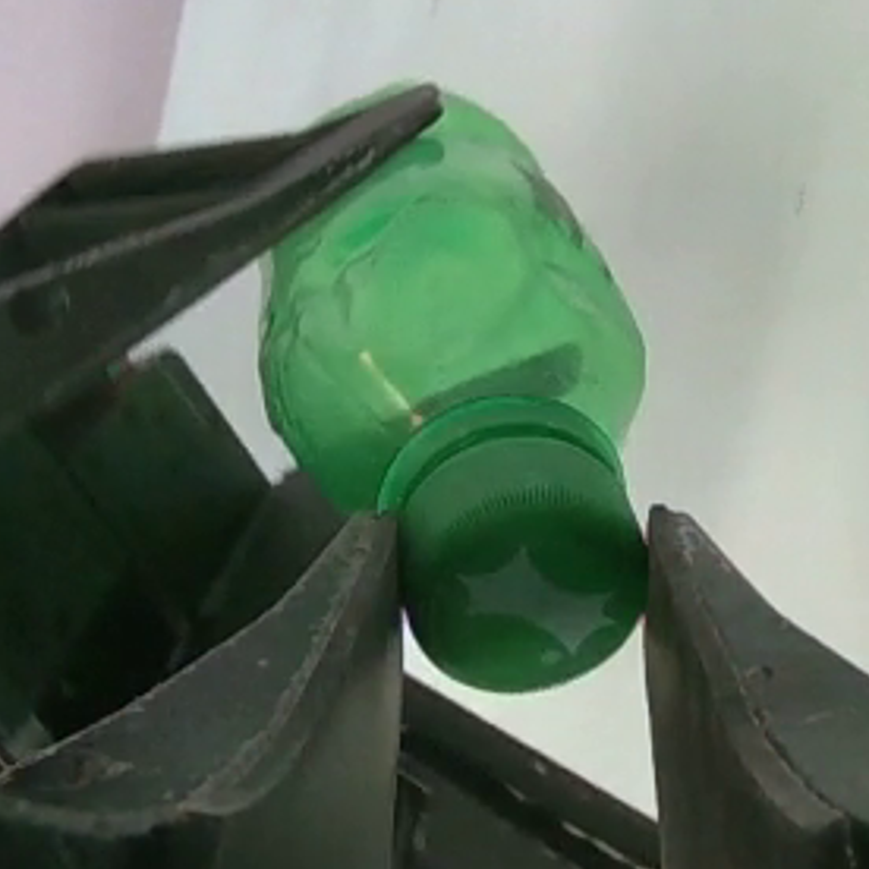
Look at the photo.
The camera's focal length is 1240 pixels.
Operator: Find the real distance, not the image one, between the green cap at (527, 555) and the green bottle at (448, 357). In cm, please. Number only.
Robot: 3.8
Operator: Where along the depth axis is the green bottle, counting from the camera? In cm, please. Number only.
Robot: 16.4
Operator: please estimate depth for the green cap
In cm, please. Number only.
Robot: 13.5
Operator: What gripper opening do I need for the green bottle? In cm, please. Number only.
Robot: 5.0
